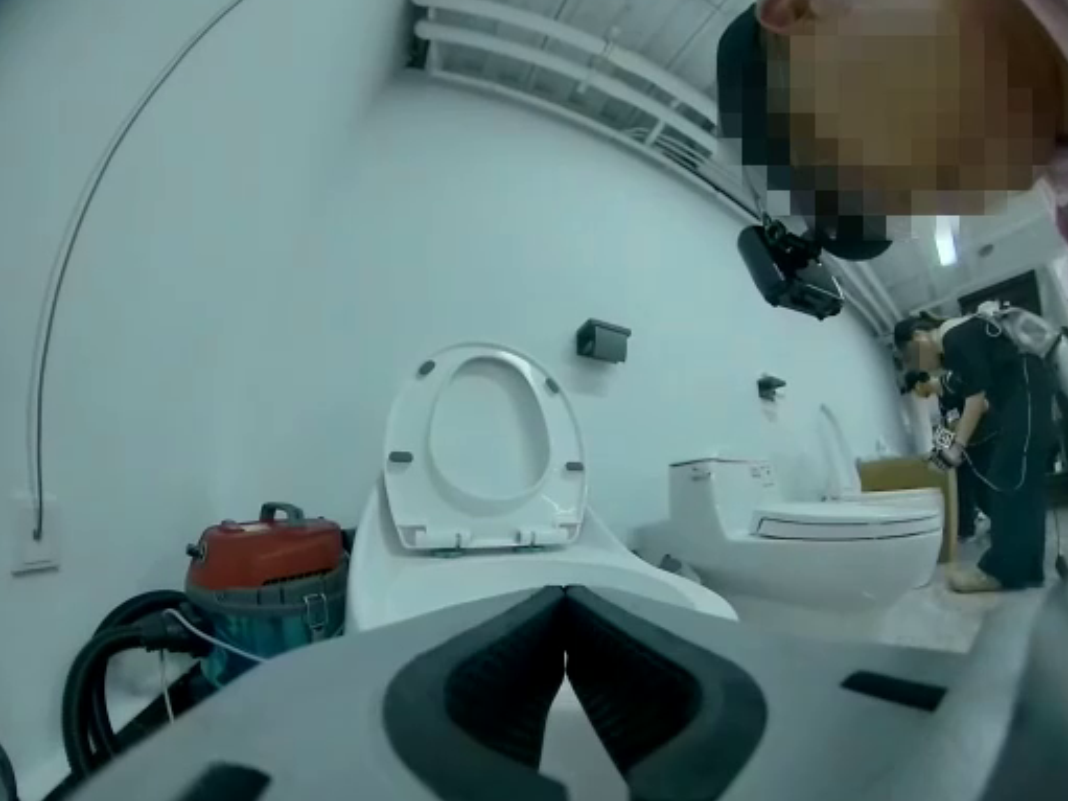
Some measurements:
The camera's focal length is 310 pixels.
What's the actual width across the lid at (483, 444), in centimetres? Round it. 36 cm
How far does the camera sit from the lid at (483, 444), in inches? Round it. 23 in
